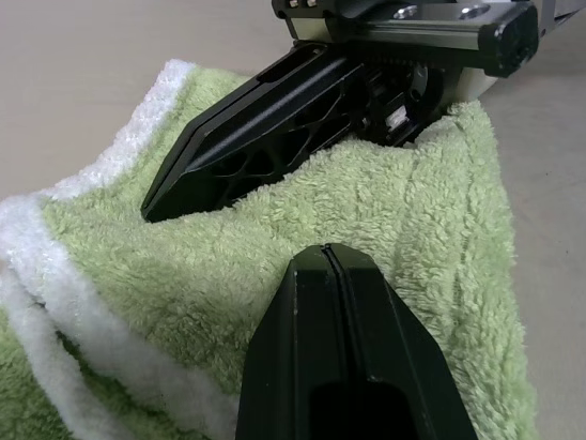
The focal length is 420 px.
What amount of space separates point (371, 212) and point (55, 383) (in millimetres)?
77

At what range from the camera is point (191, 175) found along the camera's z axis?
11.3 centimetres

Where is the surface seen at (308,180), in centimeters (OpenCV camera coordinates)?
(0.4, -1.1, 11.4)

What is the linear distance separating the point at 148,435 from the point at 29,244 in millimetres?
45

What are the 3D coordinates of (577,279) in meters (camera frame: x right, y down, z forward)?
(0.080, 0.017, 0.121)

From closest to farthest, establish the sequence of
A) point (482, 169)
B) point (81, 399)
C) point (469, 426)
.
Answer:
point (469, 426), point (81, 399), point (482, 169)

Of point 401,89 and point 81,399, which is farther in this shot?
point 401,89

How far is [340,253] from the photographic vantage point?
0.09 meters

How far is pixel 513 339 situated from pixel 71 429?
0.275 feet

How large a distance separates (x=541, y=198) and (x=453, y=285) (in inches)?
3.17

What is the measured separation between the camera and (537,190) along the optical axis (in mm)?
148

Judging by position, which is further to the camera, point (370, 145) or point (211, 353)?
point (370, 145)

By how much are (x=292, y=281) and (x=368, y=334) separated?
0.057 ft

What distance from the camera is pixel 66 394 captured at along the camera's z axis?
3.03 inches

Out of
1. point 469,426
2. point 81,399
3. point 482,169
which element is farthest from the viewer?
point 482,169

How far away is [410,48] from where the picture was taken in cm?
10.8

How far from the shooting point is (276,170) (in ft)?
0.40

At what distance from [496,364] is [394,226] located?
0.04 m

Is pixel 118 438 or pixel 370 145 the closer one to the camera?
pixel 118 438

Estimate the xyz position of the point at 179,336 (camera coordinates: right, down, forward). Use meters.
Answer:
(-0.022, 0.023, 0.081)

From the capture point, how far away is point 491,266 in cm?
8.9

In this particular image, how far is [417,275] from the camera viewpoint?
90 mm

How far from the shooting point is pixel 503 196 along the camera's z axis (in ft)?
0.35
